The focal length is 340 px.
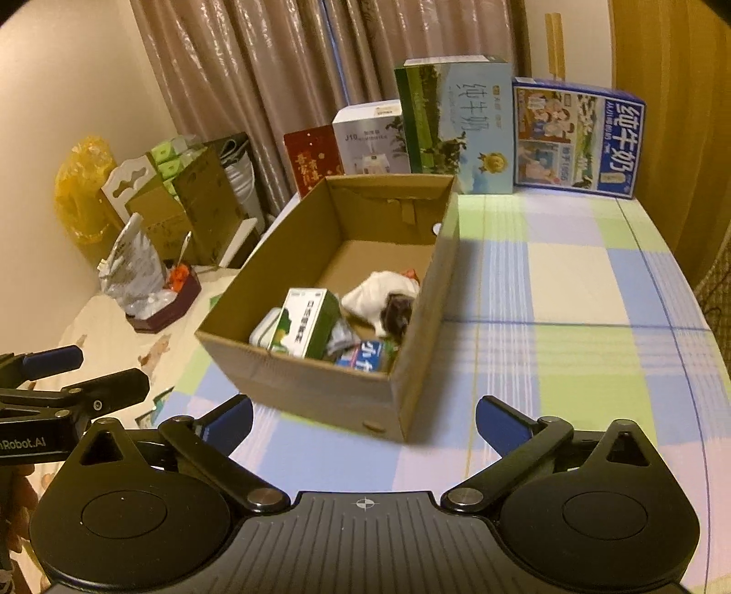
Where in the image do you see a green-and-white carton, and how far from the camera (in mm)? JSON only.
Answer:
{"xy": [304, 326], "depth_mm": 368}

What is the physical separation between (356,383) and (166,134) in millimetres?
2053

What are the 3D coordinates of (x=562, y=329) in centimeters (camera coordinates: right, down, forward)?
(25.4, 1.7, 39.0)

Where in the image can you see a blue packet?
[361, 360]

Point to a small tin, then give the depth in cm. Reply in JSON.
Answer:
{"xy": [264, 328], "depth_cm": 39.8}

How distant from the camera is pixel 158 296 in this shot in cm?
100.5

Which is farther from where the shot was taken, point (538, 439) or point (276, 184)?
point (276, 184)

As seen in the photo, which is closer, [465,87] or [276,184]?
[465,87]

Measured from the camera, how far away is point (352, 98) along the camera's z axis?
1297mm

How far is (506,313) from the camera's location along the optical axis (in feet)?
1.41

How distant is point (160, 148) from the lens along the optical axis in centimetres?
115.8

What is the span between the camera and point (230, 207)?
1.39m

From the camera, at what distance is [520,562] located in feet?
0.13

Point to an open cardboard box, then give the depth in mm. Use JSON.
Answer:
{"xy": [320, 389], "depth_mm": 297}

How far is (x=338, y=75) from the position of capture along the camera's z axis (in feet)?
4.05

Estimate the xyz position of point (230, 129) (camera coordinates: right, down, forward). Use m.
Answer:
(-0.728, -1.009, 1.542)

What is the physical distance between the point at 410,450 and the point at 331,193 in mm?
410

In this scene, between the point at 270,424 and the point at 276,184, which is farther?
the point at 276,184

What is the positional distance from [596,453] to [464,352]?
347 mm

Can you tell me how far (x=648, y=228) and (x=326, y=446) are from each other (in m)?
0.68

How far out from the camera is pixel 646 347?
33.4 cm
